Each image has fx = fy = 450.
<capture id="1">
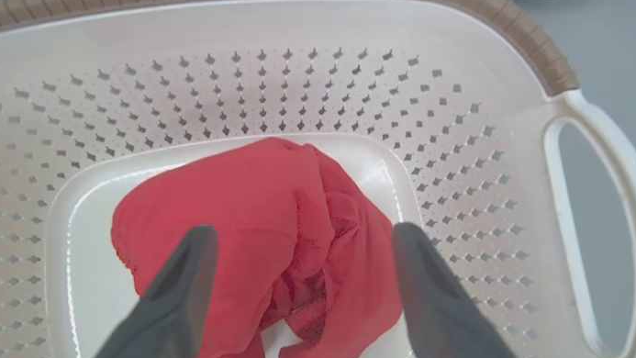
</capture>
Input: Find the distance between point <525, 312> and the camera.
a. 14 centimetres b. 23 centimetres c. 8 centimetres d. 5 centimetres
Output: b
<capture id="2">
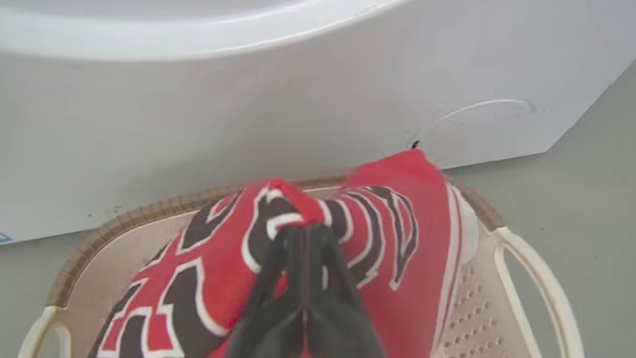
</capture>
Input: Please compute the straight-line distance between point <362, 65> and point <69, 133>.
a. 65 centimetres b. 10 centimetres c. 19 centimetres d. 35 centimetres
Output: c
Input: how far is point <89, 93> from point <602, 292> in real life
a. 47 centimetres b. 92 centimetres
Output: a
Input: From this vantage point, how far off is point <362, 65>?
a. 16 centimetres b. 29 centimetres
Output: b
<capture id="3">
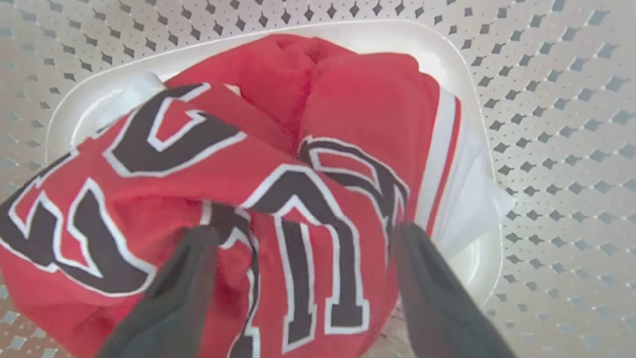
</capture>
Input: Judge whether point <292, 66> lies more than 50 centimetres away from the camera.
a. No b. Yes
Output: a
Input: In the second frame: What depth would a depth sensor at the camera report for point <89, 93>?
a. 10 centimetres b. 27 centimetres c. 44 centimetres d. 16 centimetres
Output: b
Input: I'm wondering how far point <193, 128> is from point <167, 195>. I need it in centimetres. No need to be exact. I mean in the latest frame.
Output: 2 centimetres
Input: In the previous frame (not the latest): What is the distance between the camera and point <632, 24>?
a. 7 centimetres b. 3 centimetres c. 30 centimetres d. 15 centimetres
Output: c
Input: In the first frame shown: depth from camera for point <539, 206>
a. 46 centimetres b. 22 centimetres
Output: b
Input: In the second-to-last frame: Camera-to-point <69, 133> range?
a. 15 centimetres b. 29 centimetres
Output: b
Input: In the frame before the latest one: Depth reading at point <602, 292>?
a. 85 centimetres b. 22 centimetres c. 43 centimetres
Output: c
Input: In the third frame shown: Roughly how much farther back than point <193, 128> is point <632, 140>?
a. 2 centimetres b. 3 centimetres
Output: b
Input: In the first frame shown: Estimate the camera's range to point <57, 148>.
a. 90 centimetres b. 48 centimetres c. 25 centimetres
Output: c
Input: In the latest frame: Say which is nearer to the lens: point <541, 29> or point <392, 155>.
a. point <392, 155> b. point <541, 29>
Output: a
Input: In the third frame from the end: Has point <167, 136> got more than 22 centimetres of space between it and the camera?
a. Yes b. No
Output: a
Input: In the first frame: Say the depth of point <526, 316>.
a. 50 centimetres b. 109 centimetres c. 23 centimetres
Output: c
